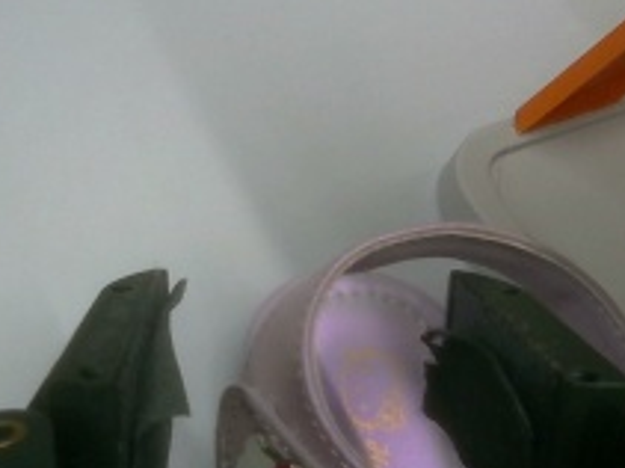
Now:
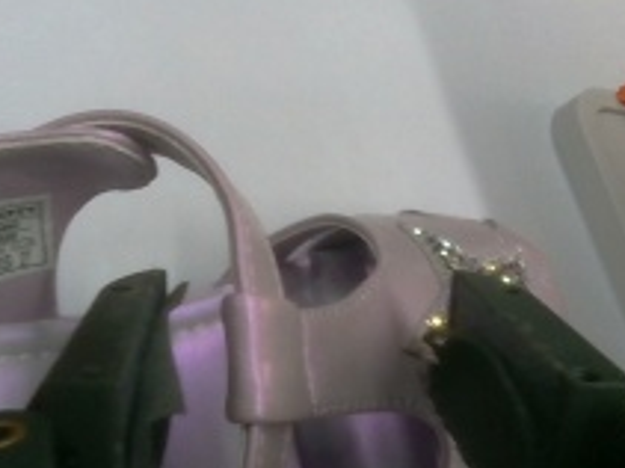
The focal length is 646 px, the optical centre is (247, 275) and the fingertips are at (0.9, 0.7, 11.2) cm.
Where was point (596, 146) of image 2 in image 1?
[498, 219]
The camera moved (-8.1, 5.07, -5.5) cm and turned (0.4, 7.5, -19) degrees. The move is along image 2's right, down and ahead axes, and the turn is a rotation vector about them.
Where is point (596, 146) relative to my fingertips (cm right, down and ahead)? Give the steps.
Same point in image 1: (498, 219)
Lens distortion: small
With the camera's turn undone = (498, 219) rotated by (-0.4, -7.5, 19) degrees = (410, 293)
Shift in x = 410 - 596 = -186 px
Pixels from centre = 410 - 247 = 163 px
Depth = (focal length * move right - pixels from centre * move ahead) / shift = (646 * (-8.1) - 163 * (-5.5)) / (-186) = (-5232.6 - (-896.5)) / (-186) = -4336.1 / (-186) = 23.3 cm
Right of the camera = (x - centre x) * depth / focal length = (596 - 247) * 23.3 / 646 = 12.6 cm
Down from the camera = (y - centre y) * depth / focal length = (146 - 275) * 23.3 / 646 = -4.7 cm
Offset = (right, down, depth) - fingertips = (12.6, -4.7, 23.3) - (0.9, 0.7, 11.2) = (11.7, -5.4, 12.1) cm
Between the fingers? no
